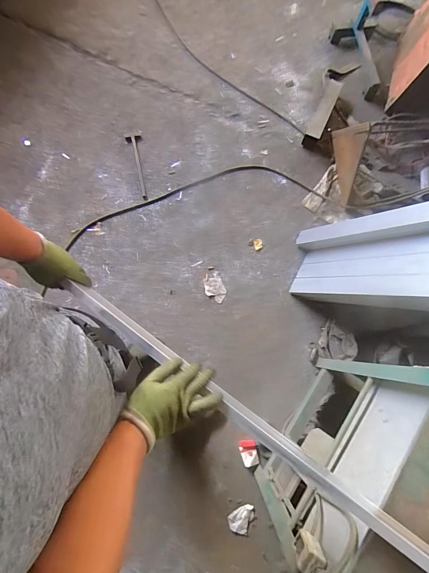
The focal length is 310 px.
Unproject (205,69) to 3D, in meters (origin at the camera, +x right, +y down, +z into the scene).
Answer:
(-0.045, -1.117, 1.577)

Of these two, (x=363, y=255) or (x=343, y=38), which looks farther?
(x=343, y=38)

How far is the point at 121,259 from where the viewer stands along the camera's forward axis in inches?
56.53

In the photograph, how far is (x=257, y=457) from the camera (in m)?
1.259

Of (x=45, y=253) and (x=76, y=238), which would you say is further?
(x=76, y=238)

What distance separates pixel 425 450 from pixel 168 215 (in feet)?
4.152

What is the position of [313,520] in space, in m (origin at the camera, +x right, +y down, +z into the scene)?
(0.267, 0.630, 0.825)

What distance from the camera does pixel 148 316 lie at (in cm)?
139.0

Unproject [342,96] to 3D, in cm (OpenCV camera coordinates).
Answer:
(63.3, -94.0, 151.3)

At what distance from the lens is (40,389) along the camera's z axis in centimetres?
30.7

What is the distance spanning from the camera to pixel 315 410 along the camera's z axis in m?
1.297

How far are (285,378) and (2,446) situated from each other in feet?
3.951

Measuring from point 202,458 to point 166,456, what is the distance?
14.9 cm

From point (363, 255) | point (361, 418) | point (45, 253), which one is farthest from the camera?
point (363, 255)

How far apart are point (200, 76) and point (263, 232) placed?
2.777ft

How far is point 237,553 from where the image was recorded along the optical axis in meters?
1.195

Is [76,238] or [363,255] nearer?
[363,255]

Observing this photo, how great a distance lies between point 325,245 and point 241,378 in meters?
0.671

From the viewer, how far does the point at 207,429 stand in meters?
1.293

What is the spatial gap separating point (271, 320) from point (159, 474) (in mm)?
793

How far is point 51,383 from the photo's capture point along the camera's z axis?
0.323m

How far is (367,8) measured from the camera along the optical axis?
4.402 feet

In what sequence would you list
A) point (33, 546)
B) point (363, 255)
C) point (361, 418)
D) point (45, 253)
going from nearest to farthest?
1. point (33, 546)
2. point (45, 253)
3. point (361, 418)
4. point (363, 255)
